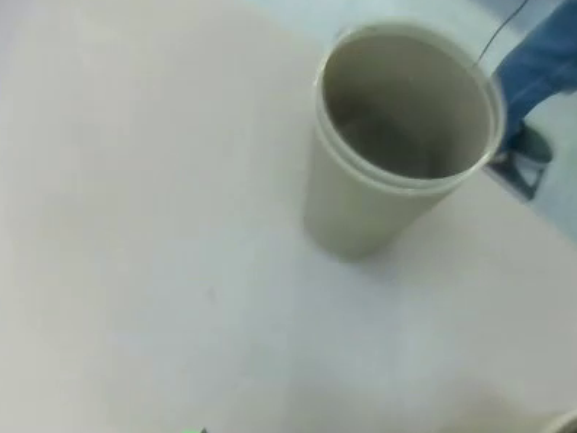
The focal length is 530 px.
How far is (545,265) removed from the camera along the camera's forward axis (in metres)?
0.367

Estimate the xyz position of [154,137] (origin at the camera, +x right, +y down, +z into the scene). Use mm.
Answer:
(-100, -61, 378)

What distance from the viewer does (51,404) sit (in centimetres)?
31.6

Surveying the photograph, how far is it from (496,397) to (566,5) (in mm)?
773

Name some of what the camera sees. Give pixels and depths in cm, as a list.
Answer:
- blurry brown cup (403, 148): 29.5 cm

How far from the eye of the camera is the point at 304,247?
1.179ft

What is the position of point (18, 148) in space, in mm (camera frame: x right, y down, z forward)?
(-212, -58, 369)

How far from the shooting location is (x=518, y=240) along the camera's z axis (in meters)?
0.371

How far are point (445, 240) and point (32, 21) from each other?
1.304 ft

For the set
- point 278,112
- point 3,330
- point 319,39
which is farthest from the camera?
point 319,39

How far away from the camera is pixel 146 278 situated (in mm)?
346

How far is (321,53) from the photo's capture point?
0.406 metres

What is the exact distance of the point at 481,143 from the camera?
22.5 centimetres

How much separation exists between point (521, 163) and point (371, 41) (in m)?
1.257

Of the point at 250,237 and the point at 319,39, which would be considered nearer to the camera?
the point at 250,237

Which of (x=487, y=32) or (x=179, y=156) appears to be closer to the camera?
(x=179, y=156)

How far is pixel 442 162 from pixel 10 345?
0.311m

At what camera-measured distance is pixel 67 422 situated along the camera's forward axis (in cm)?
31.4
